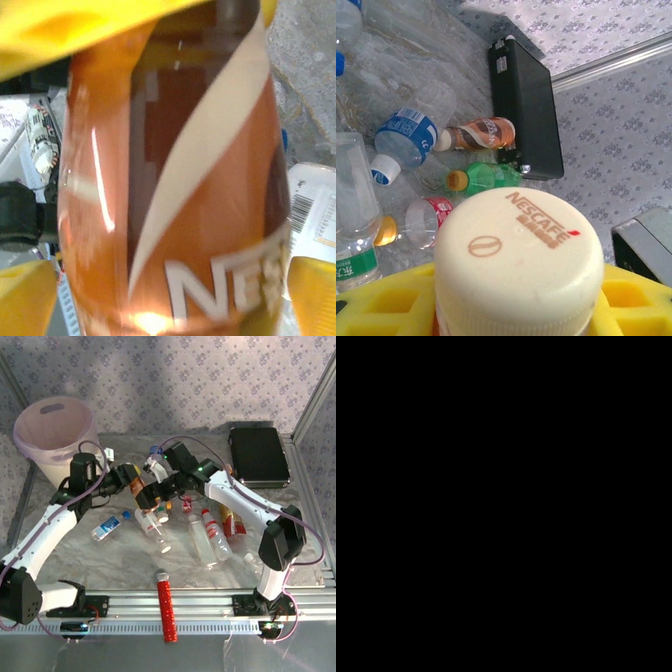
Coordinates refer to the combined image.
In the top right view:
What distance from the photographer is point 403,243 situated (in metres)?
0.346

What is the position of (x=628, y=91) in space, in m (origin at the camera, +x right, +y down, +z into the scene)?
(0.348, -0.214, 0.766)

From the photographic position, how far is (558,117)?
876mm

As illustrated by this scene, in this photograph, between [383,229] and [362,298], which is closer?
[362,298]

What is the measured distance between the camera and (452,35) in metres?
0.513

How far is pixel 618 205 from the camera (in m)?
0.752

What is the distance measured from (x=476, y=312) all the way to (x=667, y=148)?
78.2cm

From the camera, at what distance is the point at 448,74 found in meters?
0.482

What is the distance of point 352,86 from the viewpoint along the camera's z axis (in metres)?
0.326

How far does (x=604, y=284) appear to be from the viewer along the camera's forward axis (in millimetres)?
68

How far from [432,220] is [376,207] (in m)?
0.072

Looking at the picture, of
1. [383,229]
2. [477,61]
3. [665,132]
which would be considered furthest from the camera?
[665,132]

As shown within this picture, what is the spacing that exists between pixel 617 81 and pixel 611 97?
4.8cm

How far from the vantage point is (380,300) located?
6.3 cm

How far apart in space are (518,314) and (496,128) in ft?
1.422

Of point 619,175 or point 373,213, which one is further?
point 619,175

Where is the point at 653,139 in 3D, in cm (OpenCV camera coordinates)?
(39.2, -7.6, 72.1)
